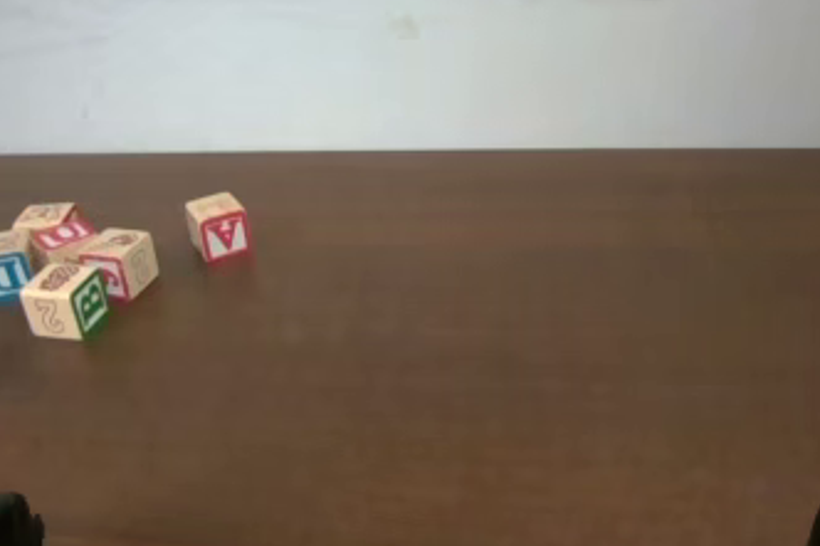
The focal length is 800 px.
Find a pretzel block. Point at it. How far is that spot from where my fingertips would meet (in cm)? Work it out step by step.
Where the fingertips would meet: at (416, 539), depth: about 9.5 cm
Pretzel block: at (119, 255), depth: about 44.9 cm
Ahead = object depth - fingertip depth = 44.9 - 9.5 = 35.4 cm
Right of the fingertips: about -16.7 cm
Down from the fingertips: about -2.9 cm
Straight-line distance = sqrt(ahead^2 + right^2 + down^2) = sqrt(35.4^2 + (-16.7)^2 + (-2.9)^2) = 39.2 cm
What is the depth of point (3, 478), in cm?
34.3
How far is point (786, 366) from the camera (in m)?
0.382
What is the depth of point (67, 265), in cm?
43.8
